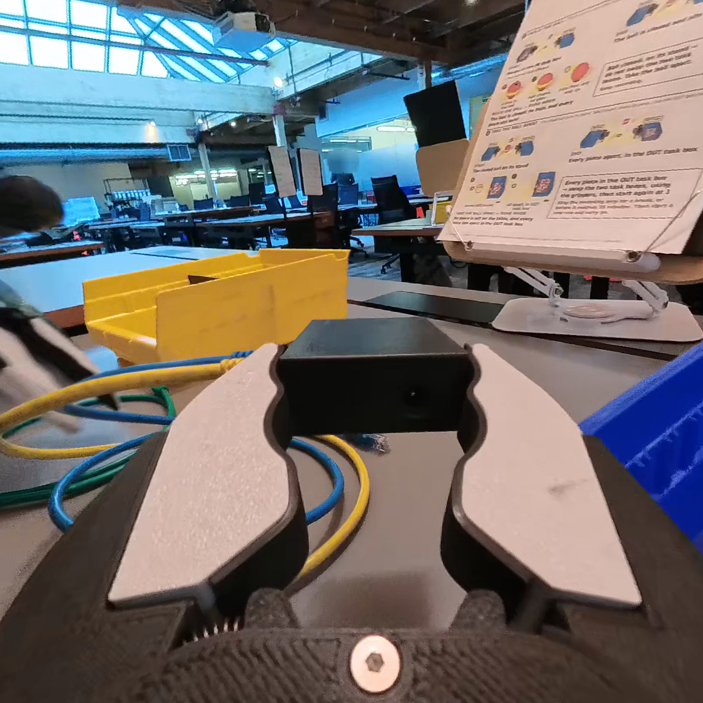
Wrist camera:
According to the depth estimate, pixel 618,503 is 0.071 m from the camera.
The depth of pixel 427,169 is 2.117 m.
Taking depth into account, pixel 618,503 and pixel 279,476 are 0.063 m apart.
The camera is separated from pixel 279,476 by 0.080 m.
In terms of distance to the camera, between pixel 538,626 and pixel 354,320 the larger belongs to pixel 354,320.
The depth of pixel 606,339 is 0.461 m.
